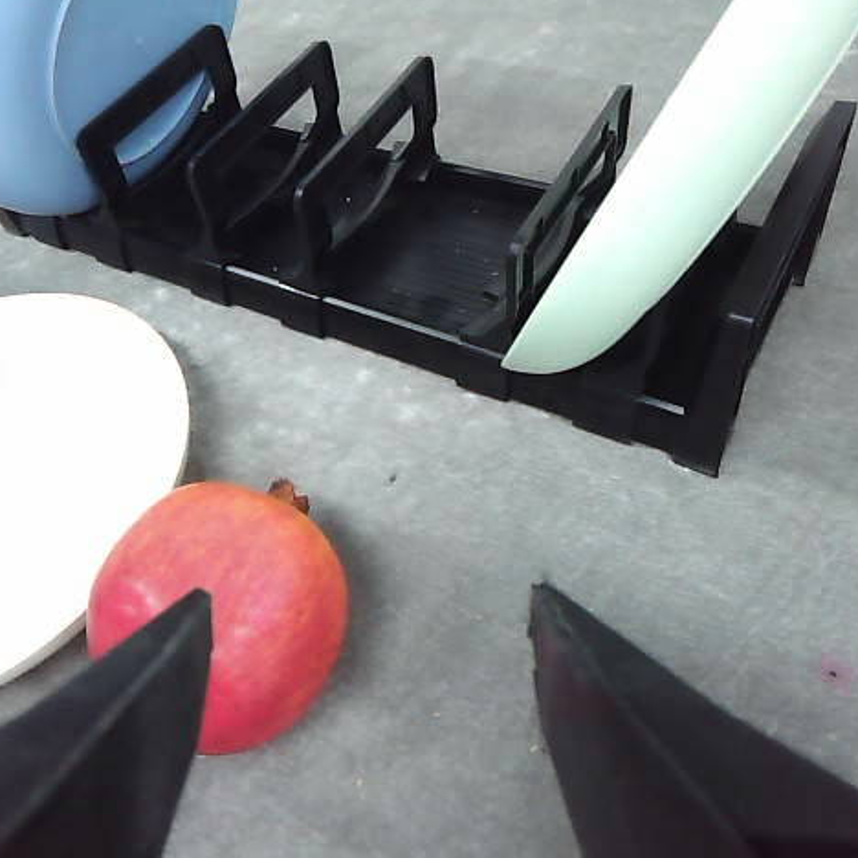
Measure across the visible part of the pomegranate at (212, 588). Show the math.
True size ~ 7.2 cm
Opposite edges: (137, 523), (321, 682)
Apparent size = sqrt((321 - 137)**2 + (682 - 523)**2) = 243 px
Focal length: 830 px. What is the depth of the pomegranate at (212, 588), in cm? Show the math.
Depth = focal length * true size / apparent size = 830 * 7.2 / 243 = 24.6 cm
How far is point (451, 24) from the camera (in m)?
0.53
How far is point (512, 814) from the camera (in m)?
0.24
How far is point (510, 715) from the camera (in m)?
0.26
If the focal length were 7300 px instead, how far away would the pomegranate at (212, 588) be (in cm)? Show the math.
Depth = focal length * true size / apparent size = 7300 * 7.2 / 243 = 216.3 cm
